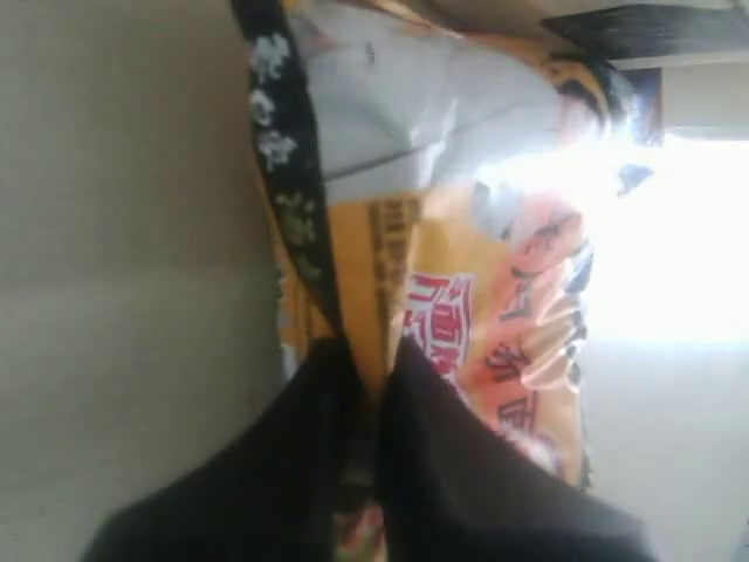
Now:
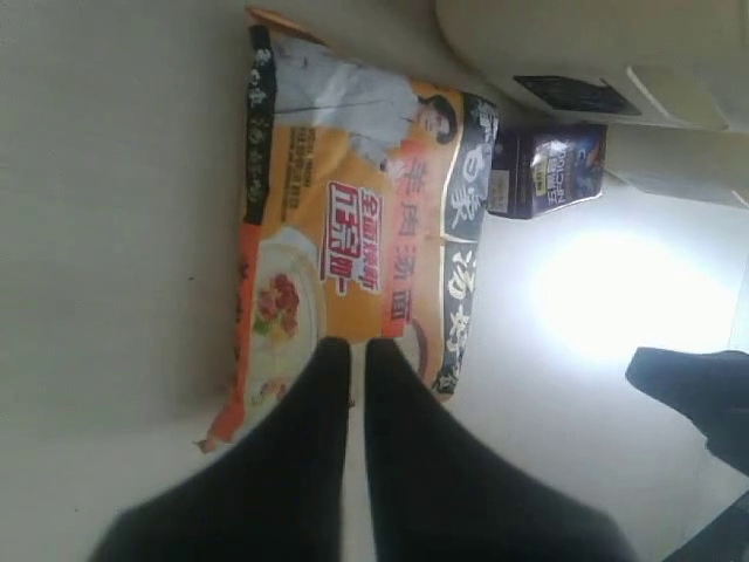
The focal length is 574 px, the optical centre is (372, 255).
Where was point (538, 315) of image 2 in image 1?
[597, 347]
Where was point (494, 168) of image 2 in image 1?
hidden
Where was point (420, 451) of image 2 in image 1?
on the gripper
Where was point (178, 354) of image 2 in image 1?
out of view
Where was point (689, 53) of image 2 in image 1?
out of view
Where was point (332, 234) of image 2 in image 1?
hidden
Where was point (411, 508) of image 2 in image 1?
on the gripper
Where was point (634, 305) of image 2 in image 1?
[690, 279]
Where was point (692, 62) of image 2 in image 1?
out of view
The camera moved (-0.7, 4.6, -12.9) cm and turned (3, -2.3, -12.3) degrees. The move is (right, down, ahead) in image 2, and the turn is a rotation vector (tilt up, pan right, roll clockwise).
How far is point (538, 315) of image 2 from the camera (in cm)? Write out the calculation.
In image 1: (597, 347)
Lens distortion: small
With the camera's turn undone = (597, 347) rotated by (-3, 2.3, 12.3) degrees = (598, 430)
Disparity in y = 430 - 315 = 115 px
Pixels from centre = 430 - 255 = 175 px
Depth = (focal length * move down - pixels from centre * move ahead) / disparity = (574 * 4.6 - 175 * (-12.9)) / 115 = (2640.4 - (-2257.5)) / 115 = 4897.9 / 115 = 42.6 cm
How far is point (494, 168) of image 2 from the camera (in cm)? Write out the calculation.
In image 1: hidden, so can't triangulate
Estimated depth ~ 35.0 cm
